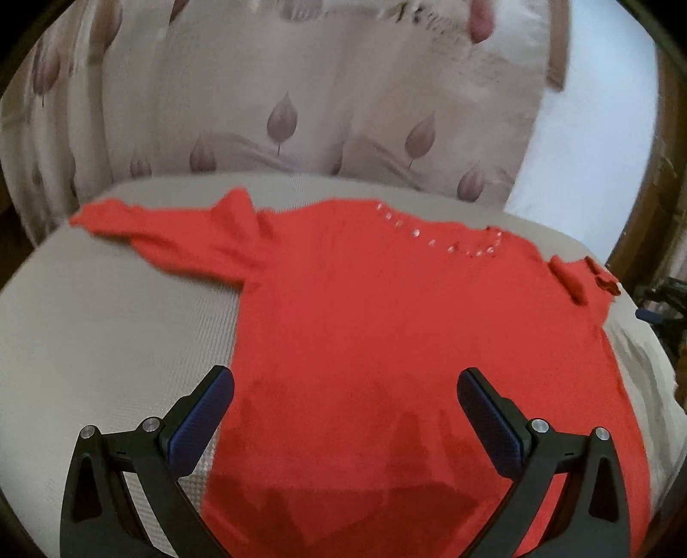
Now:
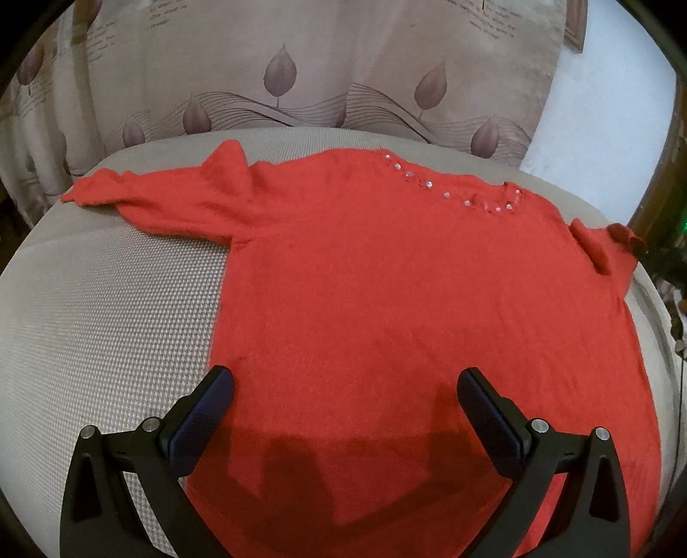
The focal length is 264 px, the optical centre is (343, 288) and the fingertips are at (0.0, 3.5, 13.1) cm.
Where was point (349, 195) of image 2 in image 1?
[345, 242]
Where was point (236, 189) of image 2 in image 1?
[245, 235]
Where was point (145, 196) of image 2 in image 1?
[155, 232]
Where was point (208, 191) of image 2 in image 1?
[218, 234]
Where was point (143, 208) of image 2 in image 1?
[154, 244]
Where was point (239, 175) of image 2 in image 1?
[247, 221]
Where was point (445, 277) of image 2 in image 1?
[428, 314]
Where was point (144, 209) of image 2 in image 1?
[155, 244]
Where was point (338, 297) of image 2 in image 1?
[335, 332]
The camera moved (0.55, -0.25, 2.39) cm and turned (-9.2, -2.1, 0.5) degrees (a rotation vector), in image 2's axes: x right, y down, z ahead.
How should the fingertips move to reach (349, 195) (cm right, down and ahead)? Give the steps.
Match in image 1: (345, 242)
Lens distortion: small
Corrected for the turn = (345, 242) rotated by (9.2, 2.1, -0.5) degrees = (354, 197)
Disparity in x = 354 - 349 = 5 px, too small to triangulate
Depth by eye ~ 21.8 cm
Right of the camera ~ 0.5 cm
Down from the camera ~ -8.1 cm
From the fingertips = (right, down, depth) - fingertips = (0.5, -8.1, 21.8) - (0.0, 3.5, 13.1) = (0.5, -11.6, 8.7) cm
Between the fingers? no
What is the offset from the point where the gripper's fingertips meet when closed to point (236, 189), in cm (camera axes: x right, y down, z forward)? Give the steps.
Match in image 1: (245, 235)
Lens distortion: too large to triangulate
Depth by eye ~ 19.0 cm
Right of the camera ~ -8.7 cm
Down from the camera ~ -8.0 cm
From the fingertips = (right, down, depth) - fingertips = (-8.7, -8.0, 19.0) - (0.0, 3.5, 13.1) = (-8.7, -11.5, 5.9) cm
Between the fingers? no
